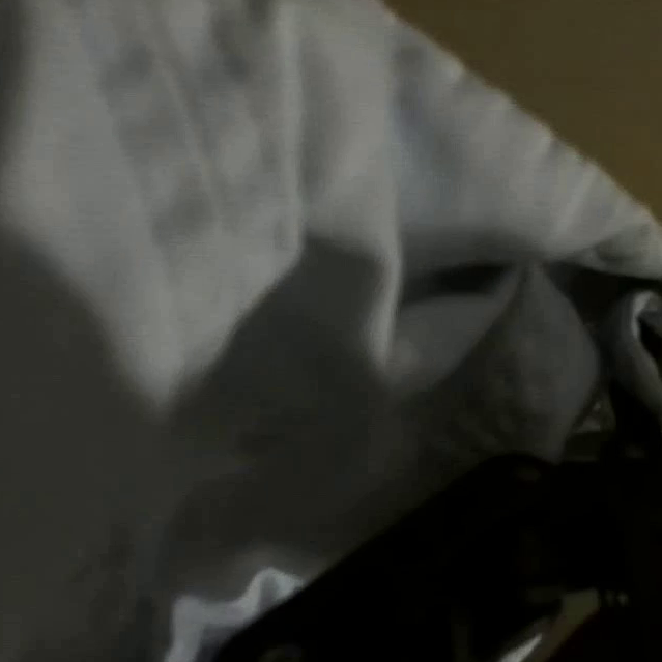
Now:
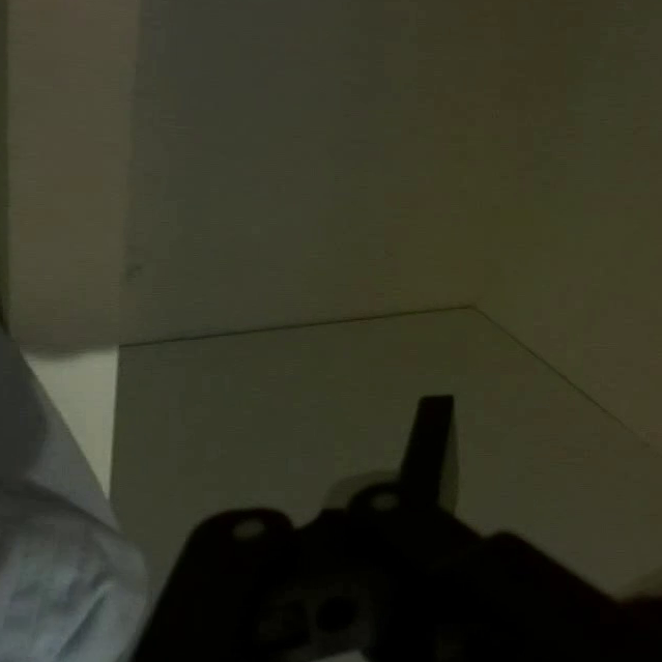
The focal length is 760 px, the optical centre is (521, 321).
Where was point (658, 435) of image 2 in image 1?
hidden
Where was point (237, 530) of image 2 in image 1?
on the gripper
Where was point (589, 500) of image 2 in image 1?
hidden
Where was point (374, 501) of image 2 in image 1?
on the gripper
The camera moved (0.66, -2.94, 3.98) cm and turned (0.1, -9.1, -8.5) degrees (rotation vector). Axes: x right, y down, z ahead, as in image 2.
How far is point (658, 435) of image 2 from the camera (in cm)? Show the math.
Same point in image 1: hidden, so can't triangulate
Depth ≈ 53.9 cm
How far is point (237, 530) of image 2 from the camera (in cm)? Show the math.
Same point in image 1: it moves with the camera, so can't triangulate
Depth ≈ 10.4 cm
